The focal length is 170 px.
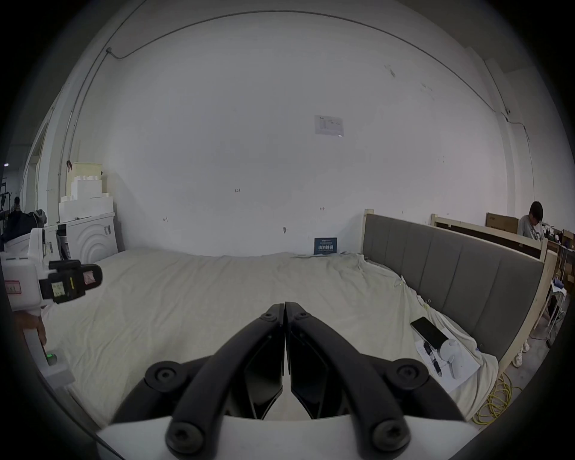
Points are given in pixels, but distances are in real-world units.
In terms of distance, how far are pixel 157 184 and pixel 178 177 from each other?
0.22 m

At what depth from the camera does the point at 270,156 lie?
3.732ft

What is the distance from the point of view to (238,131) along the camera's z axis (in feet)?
3.57

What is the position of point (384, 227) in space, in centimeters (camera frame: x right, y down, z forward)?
(56.8, -1.8, 90.4)

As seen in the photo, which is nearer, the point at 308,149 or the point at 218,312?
the point at 218,312

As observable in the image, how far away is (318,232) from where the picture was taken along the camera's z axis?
1254mm

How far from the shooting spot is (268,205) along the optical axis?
119.9cm

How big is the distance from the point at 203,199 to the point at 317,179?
0.86m

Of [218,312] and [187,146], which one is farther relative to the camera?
[187,146]

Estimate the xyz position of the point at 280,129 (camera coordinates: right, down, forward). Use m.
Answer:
(-0.056, -0.737, 1.103)

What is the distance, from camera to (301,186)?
118.9 cm

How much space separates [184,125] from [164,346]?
1458 millimetres

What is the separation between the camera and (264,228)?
122.6cm

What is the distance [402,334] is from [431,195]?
149.3cm

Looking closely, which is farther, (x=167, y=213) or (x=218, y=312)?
(x=167, y=213)

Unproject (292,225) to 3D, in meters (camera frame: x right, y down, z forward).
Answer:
(0.033, -0.036, 1.235)

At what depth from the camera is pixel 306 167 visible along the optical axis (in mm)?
1166

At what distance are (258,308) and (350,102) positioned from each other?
1.55 metres

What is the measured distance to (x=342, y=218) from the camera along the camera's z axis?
1245mm

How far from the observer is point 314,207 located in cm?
122.1

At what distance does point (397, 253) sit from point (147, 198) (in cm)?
184.7
